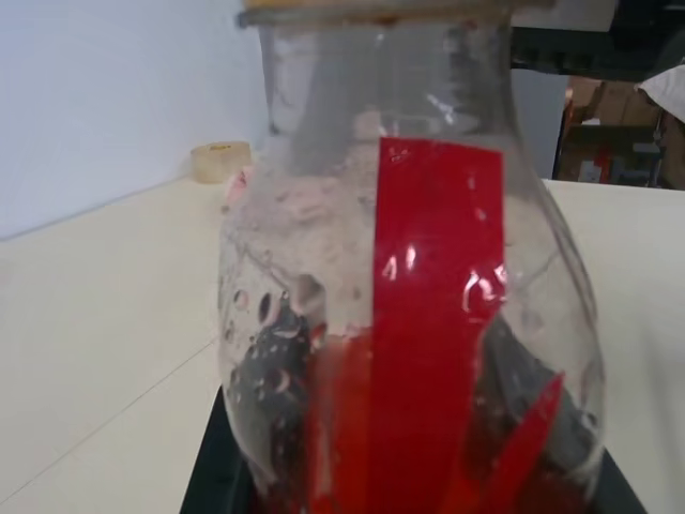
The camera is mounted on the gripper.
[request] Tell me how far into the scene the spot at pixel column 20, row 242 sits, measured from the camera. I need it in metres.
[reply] approx. 0.524 m
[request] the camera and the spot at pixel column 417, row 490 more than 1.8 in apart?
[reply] yes
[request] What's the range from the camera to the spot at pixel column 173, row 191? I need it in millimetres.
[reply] approx. 670 mm
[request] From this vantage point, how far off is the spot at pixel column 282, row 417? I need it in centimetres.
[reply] approx. 7.2 cm
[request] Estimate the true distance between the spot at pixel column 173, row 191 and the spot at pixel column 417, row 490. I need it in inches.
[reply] approx. 26.9 in
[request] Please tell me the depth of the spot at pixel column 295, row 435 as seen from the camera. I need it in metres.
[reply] approx. 0.069 m
